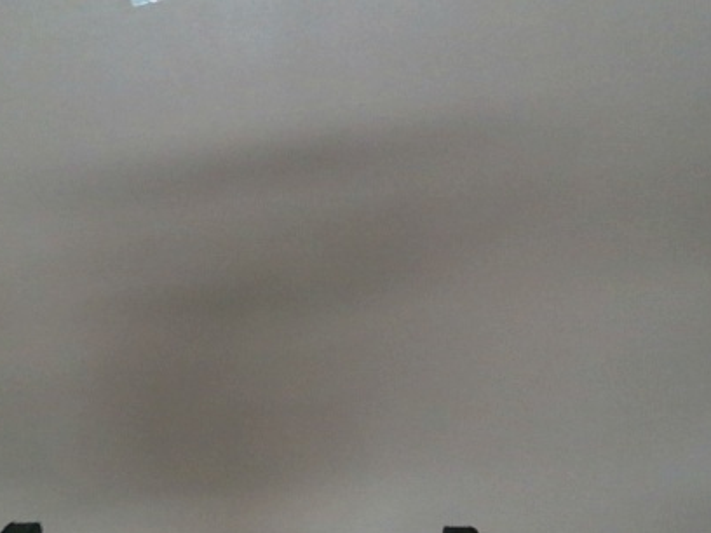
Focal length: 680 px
Input: the depth at pixel column 114, row 445 in cm? Digits only.
Output: 58.1
Input: please estimate depth for pixel column 645, row 84
Give it in cm. Digits only.
Output: 53.4
Input: Say the depth of pixel column 466, row 4. Give it in cm. Digits only.
Output: 49.6
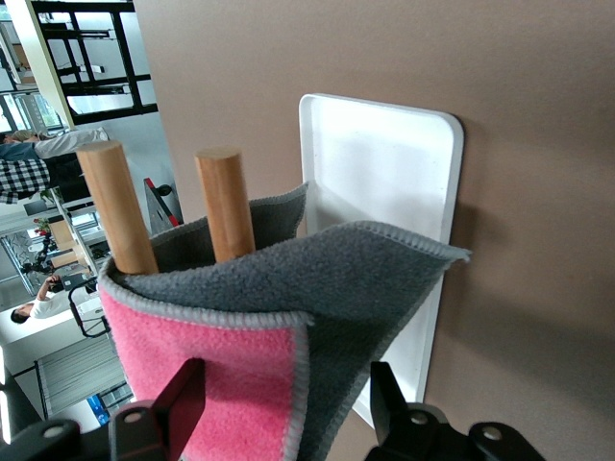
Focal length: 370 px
Input: the depth at pixel column 253, row 334 in cm? Digits only.
Output: 13.1
Input: please estimate depth for pixel column 204, row 340
Give it in cm. Digits only.
Output: 13.7
Input: Say the depth of pixel column 598, row 394. Give it in cm. Digits only.
Output: 15.2
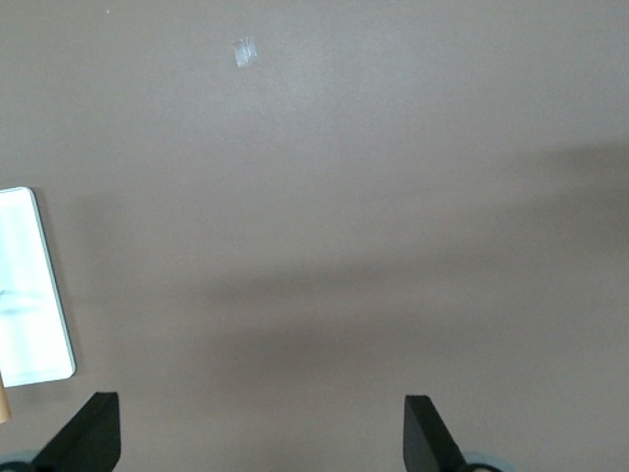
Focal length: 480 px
Input: the depth at pixel column 386, row 425 in cm? Digits only.
Output: 61.1
Input: please estimate depth for pixel column 598, row 46
Give it in cm. Digits only.
Output: 53.7
Input: Say the depth of pixel column 182, row 344. Give it in cm. Digits only.
Output: 59.2
